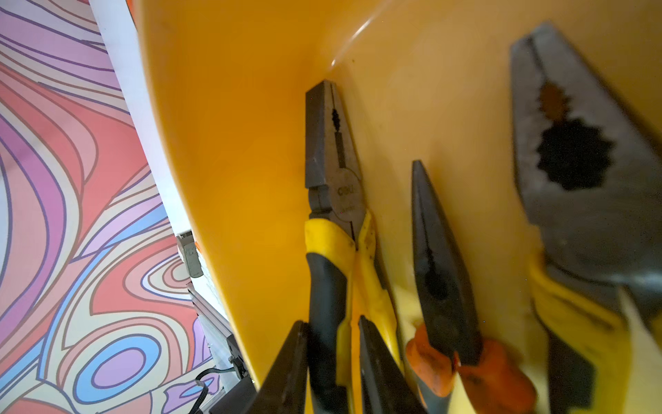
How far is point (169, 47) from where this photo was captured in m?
0.063

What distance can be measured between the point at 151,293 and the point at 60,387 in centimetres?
17.4

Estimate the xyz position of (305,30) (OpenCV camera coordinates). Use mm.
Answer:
(-9, -57, 81)

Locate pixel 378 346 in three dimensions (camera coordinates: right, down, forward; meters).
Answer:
(0.016, 0.044, 0.076)

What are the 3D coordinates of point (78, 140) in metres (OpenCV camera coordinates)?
(-0.421, -0.099, 0.385)

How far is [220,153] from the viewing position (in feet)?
0.266

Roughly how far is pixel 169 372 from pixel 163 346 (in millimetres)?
63

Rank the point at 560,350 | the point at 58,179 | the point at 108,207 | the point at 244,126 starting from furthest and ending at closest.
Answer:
the point at 108,207 > the point at 58,179 > the point at 244,126 > the point at 560,350

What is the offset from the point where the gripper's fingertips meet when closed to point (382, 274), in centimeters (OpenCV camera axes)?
(2.4, -1.9, 1.5)

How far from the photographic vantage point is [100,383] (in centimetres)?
42.9

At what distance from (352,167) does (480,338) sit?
0.076 metres

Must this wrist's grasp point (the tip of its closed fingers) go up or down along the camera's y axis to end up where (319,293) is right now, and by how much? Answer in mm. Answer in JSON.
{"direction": "up", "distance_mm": 20}

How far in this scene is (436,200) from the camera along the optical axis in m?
0.077

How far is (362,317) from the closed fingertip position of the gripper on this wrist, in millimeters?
14

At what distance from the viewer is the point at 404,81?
3.16 inches

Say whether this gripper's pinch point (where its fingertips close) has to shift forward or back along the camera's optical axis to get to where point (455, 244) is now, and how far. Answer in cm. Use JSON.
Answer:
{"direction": "back", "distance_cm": 1.8}

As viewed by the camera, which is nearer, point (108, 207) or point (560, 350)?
point (560, 350)

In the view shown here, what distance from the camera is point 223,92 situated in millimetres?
77

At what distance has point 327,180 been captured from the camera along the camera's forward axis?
3.47 inches

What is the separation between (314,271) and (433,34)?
8.2 centimetres

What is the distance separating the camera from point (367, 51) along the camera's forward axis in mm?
85

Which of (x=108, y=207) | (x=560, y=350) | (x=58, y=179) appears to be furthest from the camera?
(x=108, y=207)

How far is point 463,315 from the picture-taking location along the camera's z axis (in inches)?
3.07

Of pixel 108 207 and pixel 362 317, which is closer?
pixel 362 317

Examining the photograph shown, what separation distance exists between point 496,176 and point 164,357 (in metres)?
0.672

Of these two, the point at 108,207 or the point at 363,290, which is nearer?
the point at 363,290

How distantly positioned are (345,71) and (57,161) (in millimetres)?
525
